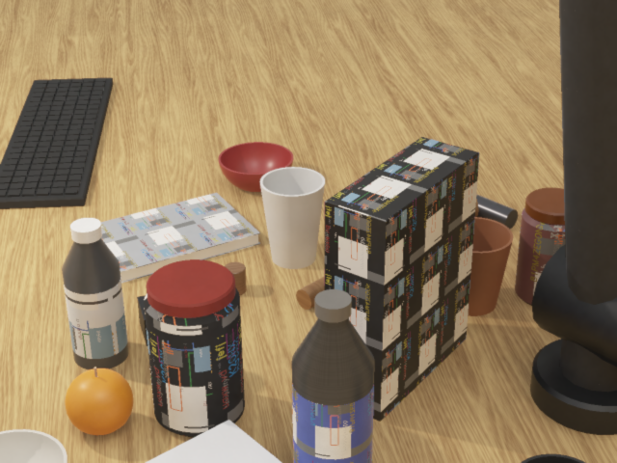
Which one's nearer, the jar at (195, 346) or the spot at (73, 346)?
jar at (195, 346)
Depth of the book at (176, 234) from the viewer, in mm? Roughly is fine. Digits only.
1389
Which of the box at (406, 260) and the spot at (209, 99) is at the front, depth-wise?
box at (406, 260)
What depth would a depth sensor at the camera report for the keyboard at (55, 144), in mm? Roughly is fine. Digits only.
1623
Please tell me whether the spot at (403, 419) or the spot at (144, 13) is farther from the camera.
spot at (144, 13)
Q: distance between the book at (176, 234) and the jar at (195, 346), in mm? Roughly is fine. Digits only.
390
Estimate the camera's range to the spot at (399, 306). Report lengths in mm. Roughly is fine. Digits only.
1054
From the camera, how far is the spot at (235, 177), in mm? Roughly is fine. Digits only.
1488
